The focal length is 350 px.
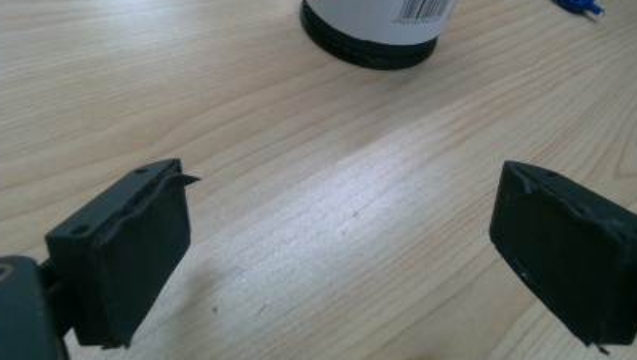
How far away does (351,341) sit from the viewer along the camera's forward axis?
11.4 cm

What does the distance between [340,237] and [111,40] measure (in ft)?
0.484

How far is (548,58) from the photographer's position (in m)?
0.221

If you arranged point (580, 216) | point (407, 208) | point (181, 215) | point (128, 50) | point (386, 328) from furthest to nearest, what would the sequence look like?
point (128, 50) > point (407, 208) > point (386, 328) > point (181, 215) > point (580, 216)

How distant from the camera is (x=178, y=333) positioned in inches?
4.25

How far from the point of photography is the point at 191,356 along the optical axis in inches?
4.15

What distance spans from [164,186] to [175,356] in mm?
58

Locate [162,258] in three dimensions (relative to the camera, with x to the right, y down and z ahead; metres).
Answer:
(-0.036, 0.018, 0.080)

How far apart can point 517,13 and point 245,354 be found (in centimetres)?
27.5

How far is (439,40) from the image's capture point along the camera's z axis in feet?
0.696

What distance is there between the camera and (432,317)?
0.403 ft

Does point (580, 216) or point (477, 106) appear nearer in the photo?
point (580, 216)

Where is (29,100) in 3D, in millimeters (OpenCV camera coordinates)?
(-121, -34, 145)

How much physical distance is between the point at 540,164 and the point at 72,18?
245 mm

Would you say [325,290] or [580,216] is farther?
[325,290]

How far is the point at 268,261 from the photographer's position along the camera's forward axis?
0.124m

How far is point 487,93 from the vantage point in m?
0.193

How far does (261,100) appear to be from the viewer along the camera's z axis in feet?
0.540

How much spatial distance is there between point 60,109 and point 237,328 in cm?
11.8

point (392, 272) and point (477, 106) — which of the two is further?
point (477, 106)

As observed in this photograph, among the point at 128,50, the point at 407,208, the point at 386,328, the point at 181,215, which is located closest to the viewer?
the point at 181,215

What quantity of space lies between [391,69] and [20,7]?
0.191 meters

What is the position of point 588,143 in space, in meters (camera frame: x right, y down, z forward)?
(0.144, -0.020, 0.184)
